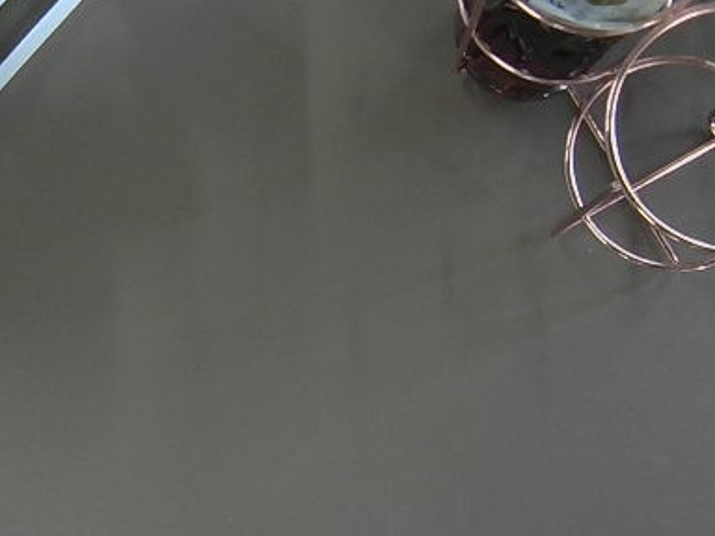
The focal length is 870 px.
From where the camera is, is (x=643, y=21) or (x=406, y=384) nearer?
(x=643, y=21)

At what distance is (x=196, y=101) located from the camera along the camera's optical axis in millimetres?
421

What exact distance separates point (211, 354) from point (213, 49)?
149 mm

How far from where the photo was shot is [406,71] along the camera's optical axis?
42.2cm

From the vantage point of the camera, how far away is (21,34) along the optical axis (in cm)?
42.1

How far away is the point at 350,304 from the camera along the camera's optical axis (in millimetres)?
413

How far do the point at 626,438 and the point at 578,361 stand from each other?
0.04 metres

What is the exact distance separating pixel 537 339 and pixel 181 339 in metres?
0.17

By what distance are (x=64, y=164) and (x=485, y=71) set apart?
20.5 centimetres

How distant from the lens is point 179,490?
40.5cm

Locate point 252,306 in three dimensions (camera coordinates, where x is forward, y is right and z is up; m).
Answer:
(0.413, -0.051, -0.018)

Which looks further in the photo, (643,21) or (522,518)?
(522,518)

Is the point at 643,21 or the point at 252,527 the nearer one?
the point at 643,21

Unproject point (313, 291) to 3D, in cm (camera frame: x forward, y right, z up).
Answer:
(41.3, -2.1, -1.1)

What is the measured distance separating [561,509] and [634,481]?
3.6cm

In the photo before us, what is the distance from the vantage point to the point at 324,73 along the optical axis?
16.62 inches

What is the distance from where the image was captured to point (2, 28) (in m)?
0.42

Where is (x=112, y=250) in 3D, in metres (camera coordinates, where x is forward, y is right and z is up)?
(0.415, -0.119, 0.009)

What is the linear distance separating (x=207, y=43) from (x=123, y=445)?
0.20 meters

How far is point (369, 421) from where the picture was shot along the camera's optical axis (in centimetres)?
40.8

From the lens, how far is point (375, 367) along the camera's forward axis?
1.346ft
